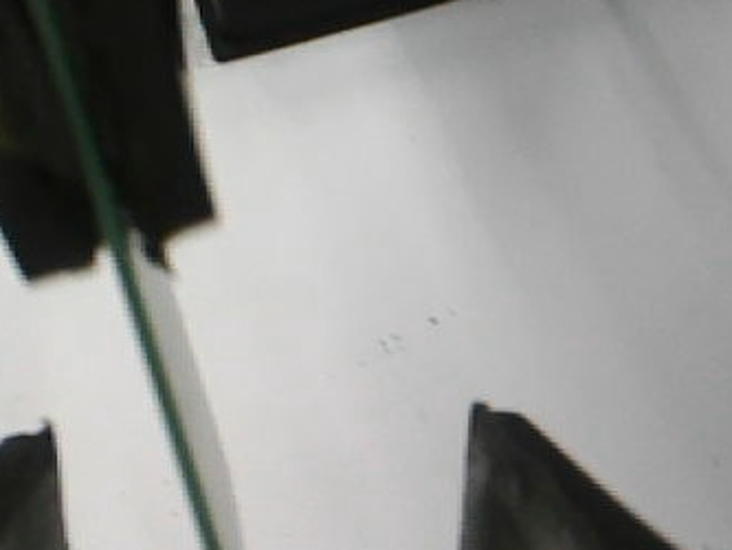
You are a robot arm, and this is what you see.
Operator: Determine whether the spot at pixel (394, 221) is located at a distance greater than 25 inches from the camera.
Robot: no
Operator: i need the depth for the spot at pixel (414, 276)
Don't use digits.
Robot: thirteen inches
Operator: What is the true 3D distance from the spot at pixel (414, 276) to the spot at pixel (152, 69)? Don't use digits.
Robot: ten inches
Operator: depth of the spot at pixel (152, 69)
Don't use digits.
Robot: three inches
Operator: Estimate how far from the lens the spot at pixel (475, 100) is. Don't use digits.
Robot: fifteen inches
Operator: I want to know how far the spot at pixel (504, 31) is from the camera. Don't use digits.
Robot: fifteen inches
Operator: Tell me if the spot at pixel (708, 172) is nearer to the camera than 20 inches.
Robot: yes
Operator: Check whether the distance from the camera to the spot at pixel (278, 97) is below 9 inches.
Robot: no
